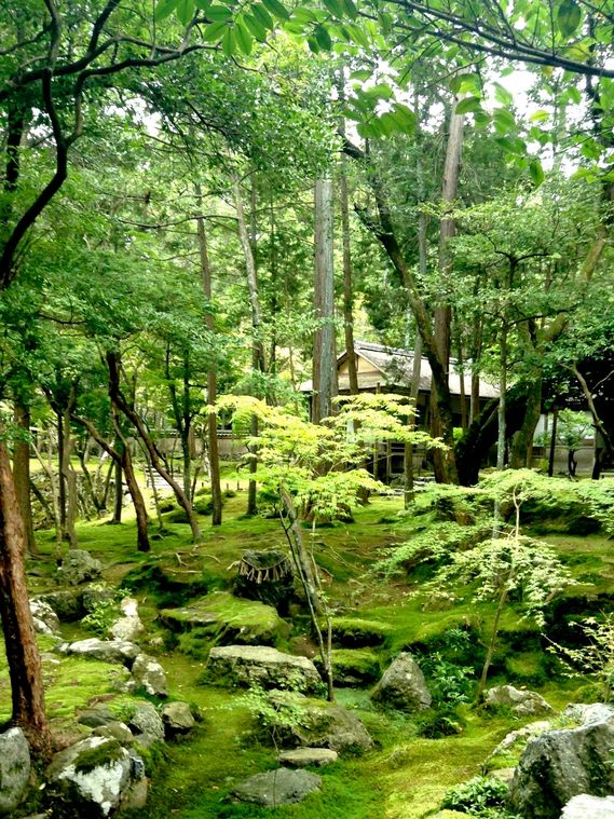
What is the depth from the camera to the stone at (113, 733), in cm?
459.6
